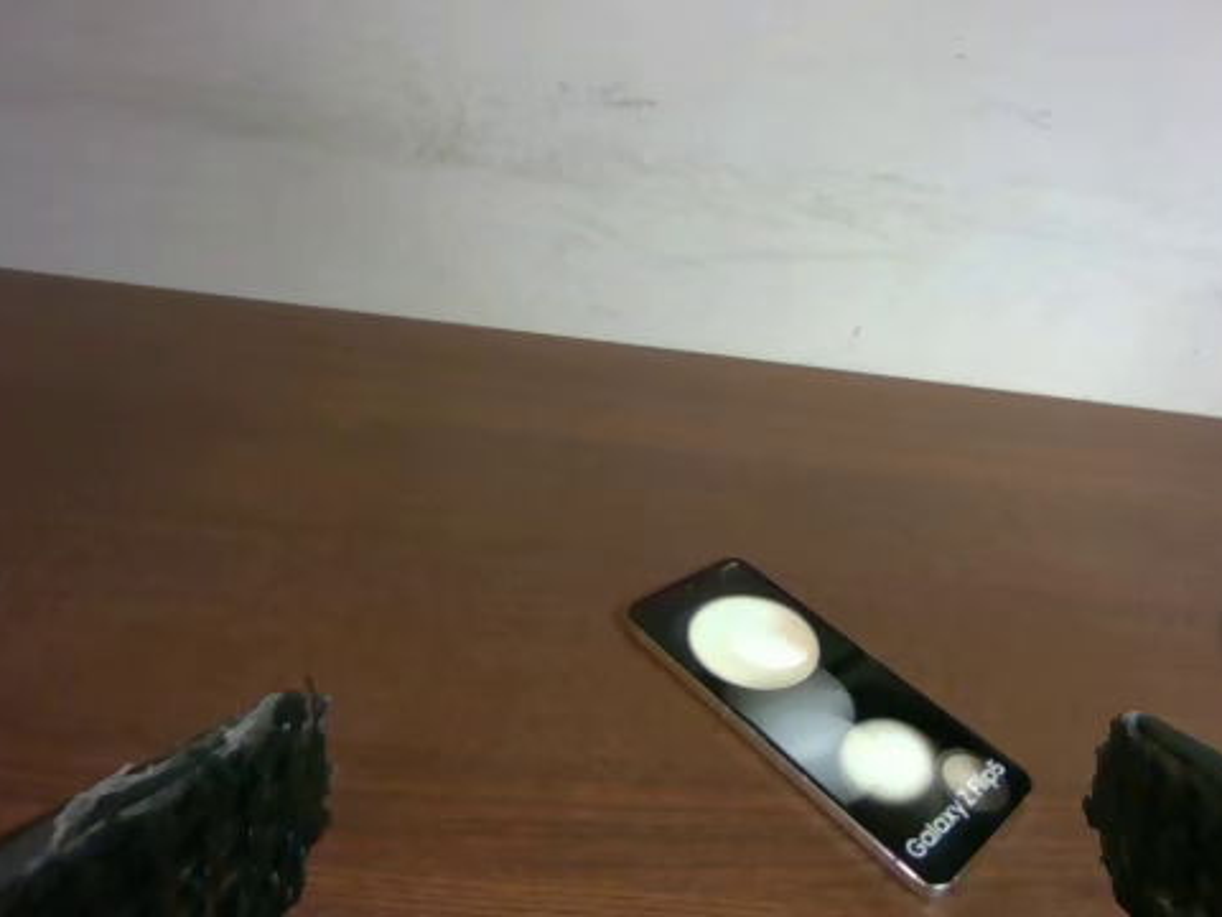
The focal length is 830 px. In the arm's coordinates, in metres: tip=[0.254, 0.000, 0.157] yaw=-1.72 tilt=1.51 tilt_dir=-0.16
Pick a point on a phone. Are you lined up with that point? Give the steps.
Phone: at (915, 785)
Spot straight below the gripper: below the picture
Offset right in the picture ≈ 0.091 m
Offset up in the picture ≈ 0.138 m
Picture right, in the arm's axes = (cos(yaw), sin(yaw)) = (cos(-1.72), sin(-1.72)) = (-0.149, -0.989)
Picture up, in the arm's axes = (-sin(yaw), cos(yaw)) = (0.989, -0.149)
Move = offset right · picture right + offset up · picture up = 0.091 · (-0.149, -0.989) + 0.138 · (0.989, -0.149) = (0.123, -0.111) m
Target = tip + move = (0.254, 0.000) + (0.123, -0.111) = (0.377, -0.111) m
Length of the move = √(0.123² + (-0.111)²) = 0.166 m
Lined up (within 0.02 m)? 0.166 ≥ 0.02, so no
